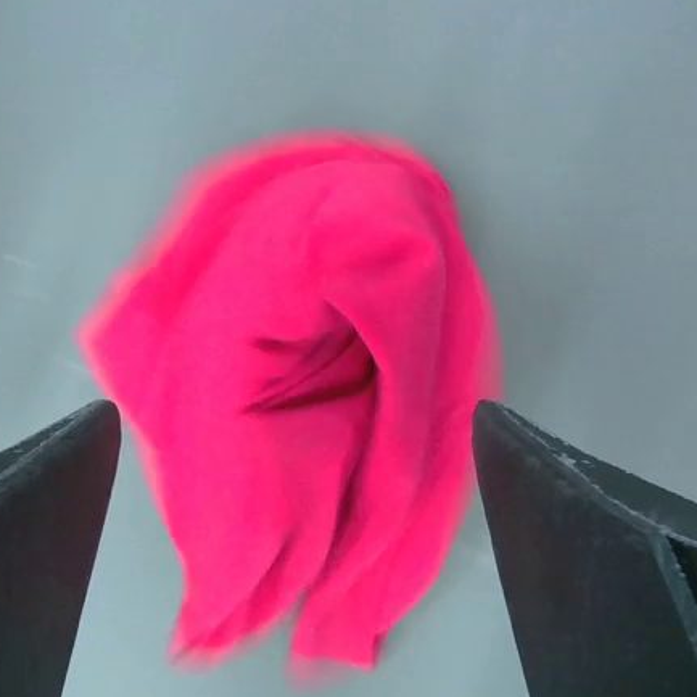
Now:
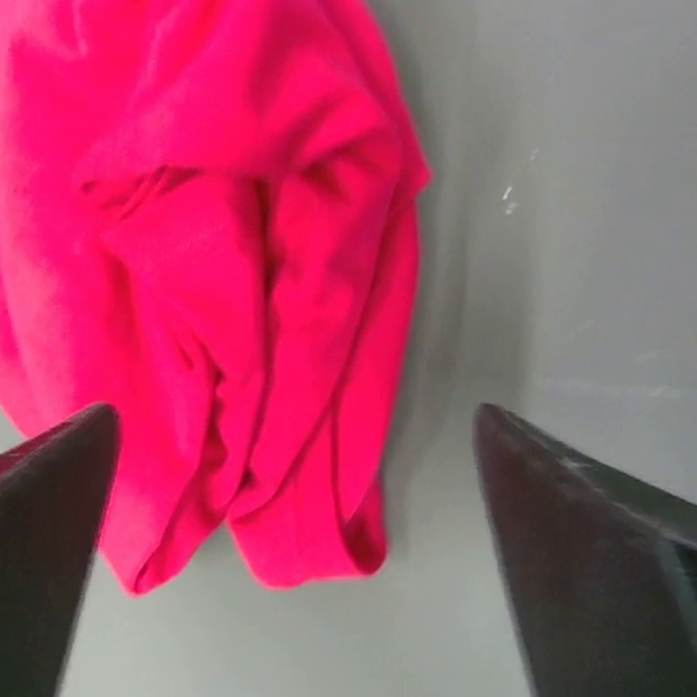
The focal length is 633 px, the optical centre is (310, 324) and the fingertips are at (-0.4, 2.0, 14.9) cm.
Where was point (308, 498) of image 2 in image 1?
[358, 607]
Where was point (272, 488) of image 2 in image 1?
[333, 594]
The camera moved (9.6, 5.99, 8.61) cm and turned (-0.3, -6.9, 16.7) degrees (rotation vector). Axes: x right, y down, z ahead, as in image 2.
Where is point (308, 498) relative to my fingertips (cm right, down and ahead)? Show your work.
Same point in image 1: (358, 607)
Lens distortion: small
Without the rotation = (358, 607) rotated by (0.3, 6.9, -16.7) degrees = (516, 572)
Disparity in x = 516 - 308 = 208 px
Pixels from centre = 516 - 310 = 206 px
Depth = (focal length * move right - pixels from centre * move ahead) / disparity = (633 * 9.6 - 206 * 8.61) / 208 = (6076.8 - 1773.66) / 208 = 4303.14 / 208 = 20.7 cm
Right of the camera = (x - centre x) * depth / focal length = (308 - 310) * 20.7 / 633 = -0.1 cm
Down from the camera = (y - centre y) * depth / focal length = (498 - 324) * 20.7 / 633 = 5.7 cm
From the fingertips = (right, down, depth) - fingertips = (-0.1, 5.7, 20.7) - (-0.4, 2.0, 14.9) = (0.3, 3.7, 5.8) cm
Is that point where the fingertips would close? no
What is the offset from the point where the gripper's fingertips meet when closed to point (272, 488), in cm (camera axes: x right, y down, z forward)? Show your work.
Same point in image 1: (333, 594)
Lens distortion: small
Without the rotation = (333, 594) rotated by (0.3, 6.9, -16.7) degrees = (487, 566)
Disparity in x = 487 - 272 = 215 px
Pixels from centre = 487 - 310 = 177 px
Depth = (focal length * move right - pixels from centre * move ahead) / disparity = (633 * 9.6 - 177 * 8.61) / 215 = (6076.8 - 1523.97) / 215 = 4552.83 / 215 = 21.2 cm
Right of the camera = (x - centre x) * depth / focal length = (272 - 310) * 21.2 / 633 = -1.3 cm
Down from the camera = (y - centre y) * depth / focal length = (488 - 324) * 21.2 / 633 = 5.5 cm
From the fingertips = (right, down, depth) - fingertips = (-1.3, 5.5, 21.2) - (-0.4, 2.0, 14.9) = (-0.9, 3.5, 6.3) cm
Is that point where the fingertips would close? no
